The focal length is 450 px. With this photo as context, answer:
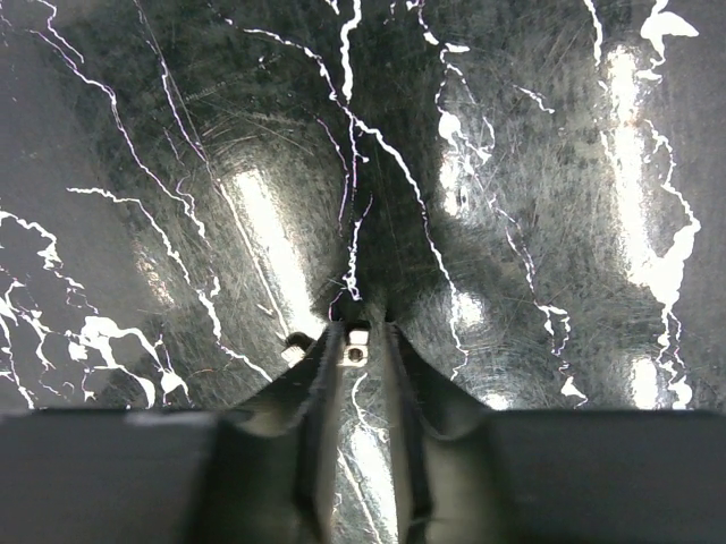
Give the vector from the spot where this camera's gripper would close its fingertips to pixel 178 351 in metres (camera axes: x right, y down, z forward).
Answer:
(-0.065, 0.007, 0.008)

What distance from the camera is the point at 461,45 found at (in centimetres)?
11.2

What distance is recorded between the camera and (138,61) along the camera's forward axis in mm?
115

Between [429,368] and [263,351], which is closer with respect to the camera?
[429,368]

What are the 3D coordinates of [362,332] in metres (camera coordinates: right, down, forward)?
(-0.002, 0.019, 0.148)

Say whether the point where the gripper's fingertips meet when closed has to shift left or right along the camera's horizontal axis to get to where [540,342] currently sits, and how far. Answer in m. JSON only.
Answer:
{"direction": "right", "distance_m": 0.061}

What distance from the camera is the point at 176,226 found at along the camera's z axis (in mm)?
136

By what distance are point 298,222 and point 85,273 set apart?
0.073 meters

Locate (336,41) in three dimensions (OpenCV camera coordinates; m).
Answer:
(-0.008, -0.060, 0.112)

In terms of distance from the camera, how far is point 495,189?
0.129m

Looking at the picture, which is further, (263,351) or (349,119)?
(263,351)

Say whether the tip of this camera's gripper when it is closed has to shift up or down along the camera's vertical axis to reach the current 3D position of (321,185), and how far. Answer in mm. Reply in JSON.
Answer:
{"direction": "up", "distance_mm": 46}

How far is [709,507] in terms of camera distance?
2.9 cm

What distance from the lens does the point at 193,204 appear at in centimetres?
13.3

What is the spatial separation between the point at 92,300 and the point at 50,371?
0.039 m

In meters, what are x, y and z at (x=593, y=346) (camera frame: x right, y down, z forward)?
(0.078, 0.024, 0.152)

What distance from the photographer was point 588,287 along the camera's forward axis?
5.60 inches

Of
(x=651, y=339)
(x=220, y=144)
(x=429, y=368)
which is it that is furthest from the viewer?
(x=651, y=339)

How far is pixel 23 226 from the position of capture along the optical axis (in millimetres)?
137

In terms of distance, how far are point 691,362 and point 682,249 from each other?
0.046m

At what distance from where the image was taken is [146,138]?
0.407ft

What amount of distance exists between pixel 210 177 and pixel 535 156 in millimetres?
93

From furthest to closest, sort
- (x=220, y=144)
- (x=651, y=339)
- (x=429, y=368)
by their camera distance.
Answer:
(x=651, y=339), (x=220, y=144), (x=429, y=368)

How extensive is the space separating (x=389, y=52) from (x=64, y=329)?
0.141 m

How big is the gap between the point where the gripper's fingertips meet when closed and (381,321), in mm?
8

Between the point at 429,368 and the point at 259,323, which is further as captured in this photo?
the point at 259,323

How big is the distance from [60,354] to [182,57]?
0.114 meters
